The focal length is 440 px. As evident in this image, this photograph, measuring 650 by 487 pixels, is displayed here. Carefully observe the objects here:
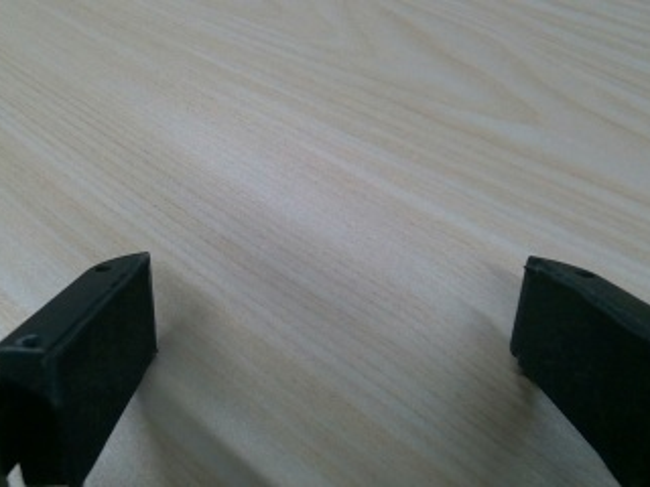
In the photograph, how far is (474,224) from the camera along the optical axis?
11.9 centimetres

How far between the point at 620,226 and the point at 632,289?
0.02 m

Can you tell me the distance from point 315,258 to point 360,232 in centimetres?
1.4

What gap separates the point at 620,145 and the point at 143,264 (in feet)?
0.45

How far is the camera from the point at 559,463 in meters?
0.09

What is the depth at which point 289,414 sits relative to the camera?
9.2cm

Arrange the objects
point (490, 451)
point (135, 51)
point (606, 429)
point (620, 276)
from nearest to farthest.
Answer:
1. point (606, 429)
2. point (490, 451)
3. point (620, 276)
4. point (135, 51)

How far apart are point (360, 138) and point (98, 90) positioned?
8.5cm

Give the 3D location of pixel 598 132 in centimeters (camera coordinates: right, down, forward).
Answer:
(8.1, -3.3, 13.8)

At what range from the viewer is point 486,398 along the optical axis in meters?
0.10

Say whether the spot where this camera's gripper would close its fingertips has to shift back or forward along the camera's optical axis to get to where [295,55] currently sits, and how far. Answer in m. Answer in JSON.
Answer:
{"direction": "forward", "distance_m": 0.035}

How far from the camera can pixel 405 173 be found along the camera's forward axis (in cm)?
12.6

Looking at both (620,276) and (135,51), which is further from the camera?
(135,51)

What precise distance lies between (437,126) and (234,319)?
8.3 centimetres

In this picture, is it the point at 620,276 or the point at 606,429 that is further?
the point at 620,276

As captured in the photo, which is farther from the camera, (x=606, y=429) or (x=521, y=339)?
(x=521, y=339)

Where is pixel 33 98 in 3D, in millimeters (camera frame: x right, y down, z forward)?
(-92, -46, 132)

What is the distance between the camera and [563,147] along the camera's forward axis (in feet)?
0.44

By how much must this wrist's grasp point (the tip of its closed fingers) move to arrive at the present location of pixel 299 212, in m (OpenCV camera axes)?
(-0.007, -0.015, 0.005)

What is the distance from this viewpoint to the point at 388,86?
14.3cm

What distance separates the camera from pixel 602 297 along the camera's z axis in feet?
0.23

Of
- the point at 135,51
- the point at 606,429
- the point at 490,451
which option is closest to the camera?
the point at 606,429

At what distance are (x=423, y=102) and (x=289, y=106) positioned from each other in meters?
0.04

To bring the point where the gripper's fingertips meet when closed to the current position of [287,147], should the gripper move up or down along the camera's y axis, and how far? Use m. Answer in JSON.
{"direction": "up", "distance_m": 0.035}

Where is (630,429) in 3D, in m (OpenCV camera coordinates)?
(0.042, 0.026, 0.065)

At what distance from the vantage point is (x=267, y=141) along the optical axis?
129mm

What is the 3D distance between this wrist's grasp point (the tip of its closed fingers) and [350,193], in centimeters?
2.3
